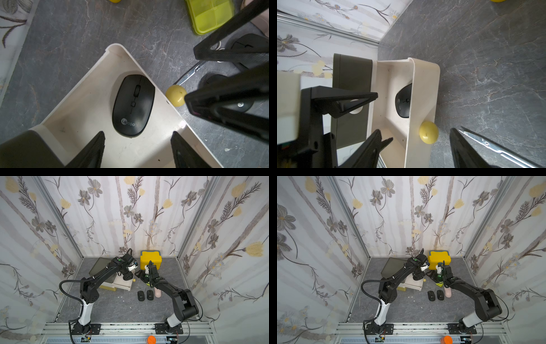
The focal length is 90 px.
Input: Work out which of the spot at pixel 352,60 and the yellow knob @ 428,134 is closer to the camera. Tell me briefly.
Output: The yellow knob @ 428,134 is closer to the camera.
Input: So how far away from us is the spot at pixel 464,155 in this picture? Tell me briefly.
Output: Roughly 3 inches.
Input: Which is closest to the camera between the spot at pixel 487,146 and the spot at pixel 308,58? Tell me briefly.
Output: Looks like the spot at pixel 487,146.
